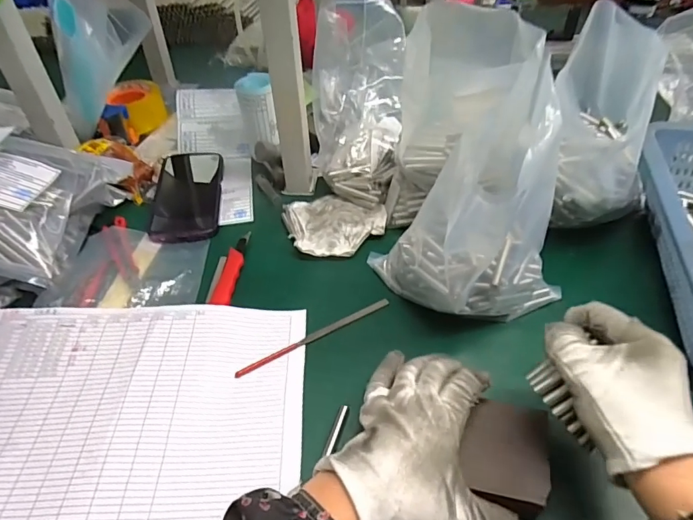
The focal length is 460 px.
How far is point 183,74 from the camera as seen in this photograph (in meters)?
1.082

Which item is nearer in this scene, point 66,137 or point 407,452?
point 407,452

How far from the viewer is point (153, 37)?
2.725 feet

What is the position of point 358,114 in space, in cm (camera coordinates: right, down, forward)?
(1.6, -18.6, 59.0)

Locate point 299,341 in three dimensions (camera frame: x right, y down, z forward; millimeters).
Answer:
(-44, 75, 424)

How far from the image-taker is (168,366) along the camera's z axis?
1.302 ft

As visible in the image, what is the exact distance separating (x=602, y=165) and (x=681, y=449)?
0.269 metres

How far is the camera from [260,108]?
1.968 feet

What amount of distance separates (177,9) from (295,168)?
0.668 metres

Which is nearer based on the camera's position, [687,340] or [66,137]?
[687,340]

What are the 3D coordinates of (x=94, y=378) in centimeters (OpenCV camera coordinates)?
(-21.7, 10.2, 39.4)

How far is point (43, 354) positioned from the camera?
409mm

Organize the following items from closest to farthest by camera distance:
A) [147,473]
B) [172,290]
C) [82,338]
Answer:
[147,473]
[82,338]
[172,290]

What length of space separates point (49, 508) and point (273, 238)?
1.081ft

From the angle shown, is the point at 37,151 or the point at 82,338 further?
the point at 37,151

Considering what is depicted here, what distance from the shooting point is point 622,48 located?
0.440 meters

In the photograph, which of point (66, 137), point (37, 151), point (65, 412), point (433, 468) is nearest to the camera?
point (433, 468)

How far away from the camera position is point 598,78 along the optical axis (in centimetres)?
48.6

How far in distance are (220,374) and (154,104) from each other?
21.14 inches

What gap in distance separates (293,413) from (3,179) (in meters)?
0.385

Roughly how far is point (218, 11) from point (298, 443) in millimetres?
1001

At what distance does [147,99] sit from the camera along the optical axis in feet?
2.393

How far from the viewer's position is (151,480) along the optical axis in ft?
1.089
